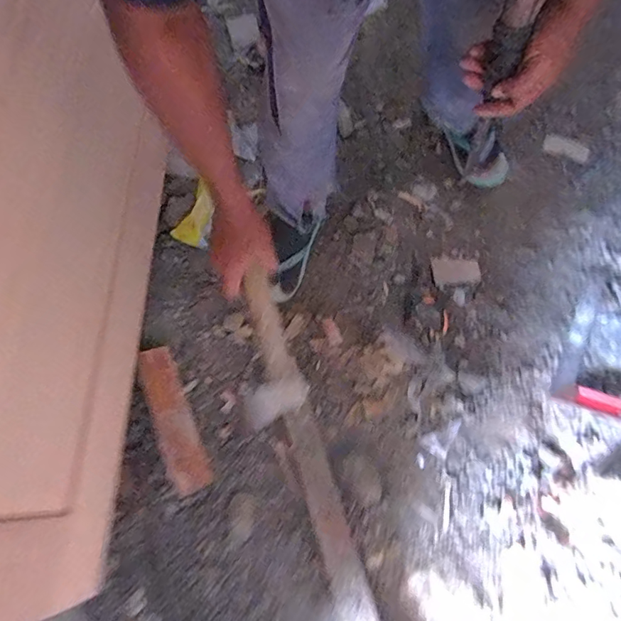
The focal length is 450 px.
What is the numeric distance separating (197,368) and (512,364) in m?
0.637

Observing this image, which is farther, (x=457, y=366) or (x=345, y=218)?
(x=345, y=218)

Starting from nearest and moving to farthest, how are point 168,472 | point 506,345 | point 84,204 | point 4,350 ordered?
point 4,350 < point 84,204 < point 168,472 < point 506,345

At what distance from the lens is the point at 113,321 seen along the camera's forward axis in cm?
74.7

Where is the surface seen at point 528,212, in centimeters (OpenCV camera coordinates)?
(50.9, -22.8, 104.8)

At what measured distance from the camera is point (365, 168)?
1079mm

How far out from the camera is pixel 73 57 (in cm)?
66.4

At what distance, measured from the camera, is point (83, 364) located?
66.4 centimetres

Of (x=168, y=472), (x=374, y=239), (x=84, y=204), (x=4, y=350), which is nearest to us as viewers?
(x=4, y=350)

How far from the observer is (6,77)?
0.527 m

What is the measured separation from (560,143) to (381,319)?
2.076 feet

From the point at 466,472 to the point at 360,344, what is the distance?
31.9 centimetres

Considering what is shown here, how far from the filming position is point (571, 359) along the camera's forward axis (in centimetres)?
89.4

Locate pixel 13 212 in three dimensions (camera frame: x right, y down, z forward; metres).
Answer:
(-0.351, -0.117, 0.532)

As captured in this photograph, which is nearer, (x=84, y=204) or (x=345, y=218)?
(x=84, y=204)

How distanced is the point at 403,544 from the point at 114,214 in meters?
0.784

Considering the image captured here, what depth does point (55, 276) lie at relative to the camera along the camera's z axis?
61.1cm

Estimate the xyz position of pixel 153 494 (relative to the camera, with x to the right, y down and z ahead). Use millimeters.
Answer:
(-286, 337, 822)

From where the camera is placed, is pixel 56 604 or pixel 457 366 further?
pixel 457 366

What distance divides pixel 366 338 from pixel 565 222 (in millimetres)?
539

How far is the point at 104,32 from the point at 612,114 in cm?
112.3

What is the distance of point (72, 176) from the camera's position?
66.5 cm

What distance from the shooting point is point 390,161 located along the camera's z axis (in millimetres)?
1070
